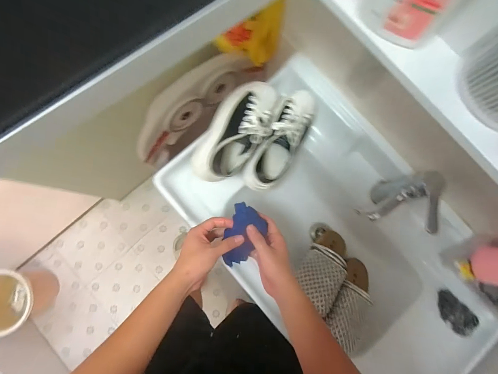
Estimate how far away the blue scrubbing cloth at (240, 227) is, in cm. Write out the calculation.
Edge pixels: (253, 208), (230, 267)
Real size parallel to the image plane ≈ 11.9 cm
Size in the image = √((253 - 230)² + (267 - 208)²) = 63 px
Focal length ≈ 270 px
Depth = focal length × real size / size in the image = 270 × 11.9 / 63 = 51.0 cm
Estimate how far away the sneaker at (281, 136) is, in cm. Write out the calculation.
Edge pixels: (307, 91), (252, 189)
Real size parallel to the image plane ≈ 25.8 cm
Size in the image = √((307 - 252)² + (189 - 91)²) = 112 px
Depth = focal length × real size / size in the image = 270 × 25.8 / 112 = 62.2 cm
